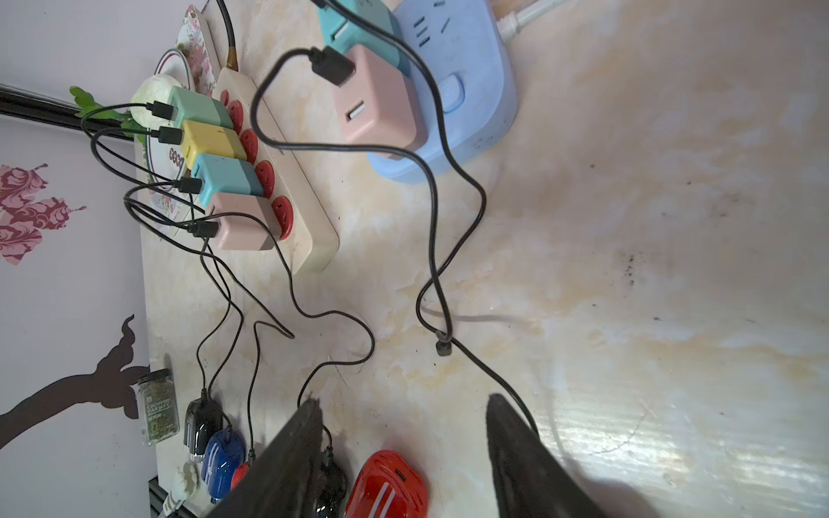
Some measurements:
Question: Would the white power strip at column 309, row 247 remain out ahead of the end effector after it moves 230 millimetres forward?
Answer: no

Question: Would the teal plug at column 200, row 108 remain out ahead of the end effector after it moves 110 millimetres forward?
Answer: yes

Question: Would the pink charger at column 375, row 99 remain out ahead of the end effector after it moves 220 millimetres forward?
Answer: no

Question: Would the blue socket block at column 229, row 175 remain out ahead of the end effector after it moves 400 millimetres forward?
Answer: no

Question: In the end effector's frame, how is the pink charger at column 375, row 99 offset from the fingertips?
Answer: left 15 millimetres; up 85 millimetres; forward 89 millimetres

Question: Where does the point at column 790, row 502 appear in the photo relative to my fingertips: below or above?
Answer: below

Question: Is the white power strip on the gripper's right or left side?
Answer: left

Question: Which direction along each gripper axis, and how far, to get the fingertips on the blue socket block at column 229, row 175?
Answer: left 152 millimetres; up 29 millimetres; forward 186 millimetres

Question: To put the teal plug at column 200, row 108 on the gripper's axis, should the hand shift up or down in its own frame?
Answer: up

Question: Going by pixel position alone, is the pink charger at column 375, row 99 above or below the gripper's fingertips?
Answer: above

